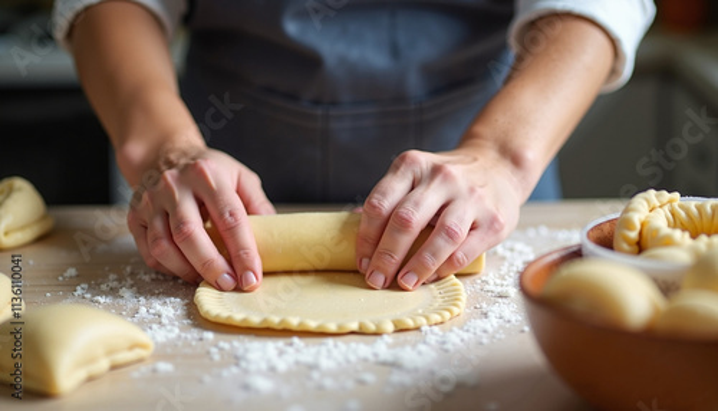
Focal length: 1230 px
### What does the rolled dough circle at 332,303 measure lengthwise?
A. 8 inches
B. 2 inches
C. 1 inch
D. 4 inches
A

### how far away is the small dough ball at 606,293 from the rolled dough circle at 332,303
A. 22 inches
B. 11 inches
B

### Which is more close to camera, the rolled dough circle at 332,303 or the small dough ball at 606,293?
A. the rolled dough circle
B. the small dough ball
B

